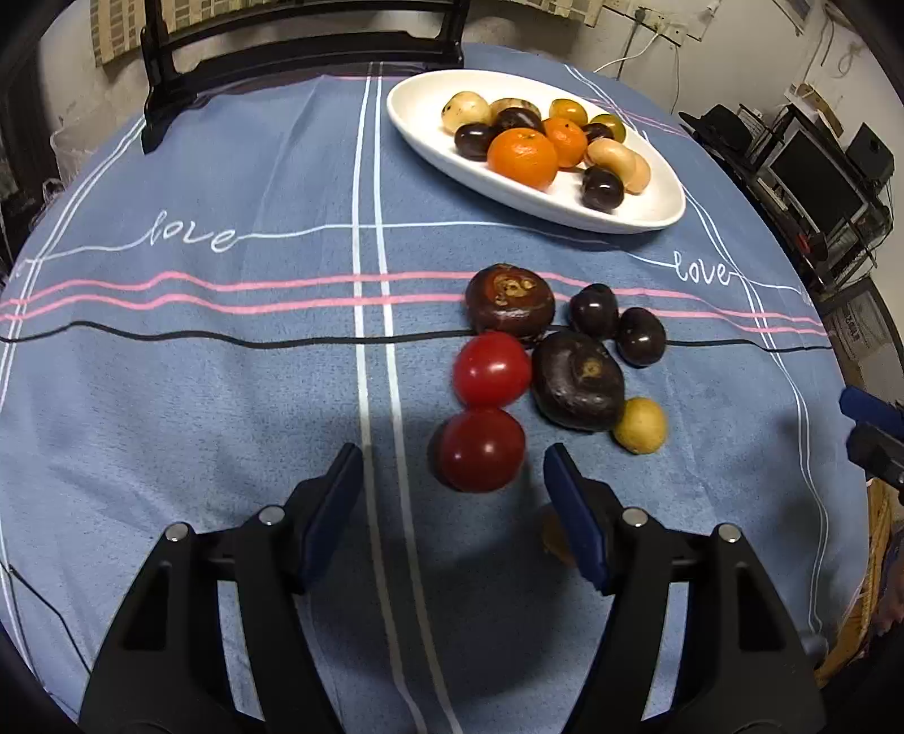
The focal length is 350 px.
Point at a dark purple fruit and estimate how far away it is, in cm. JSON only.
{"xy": [642, 332], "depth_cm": 15.8}
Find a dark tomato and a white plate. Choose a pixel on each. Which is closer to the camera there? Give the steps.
Dark tomato: pixel (481, 444), depth ≈ 11.5 cm
White plate: pixel (416, 103), depth ≈ 23.3 cm
Comparison: 11.5 < 23.3
Closer: dark tomato
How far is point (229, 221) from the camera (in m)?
0.167
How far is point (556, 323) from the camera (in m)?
0.171
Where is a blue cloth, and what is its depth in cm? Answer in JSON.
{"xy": [440, 620], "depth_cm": 10.1}
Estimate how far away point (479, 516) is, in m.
0.127
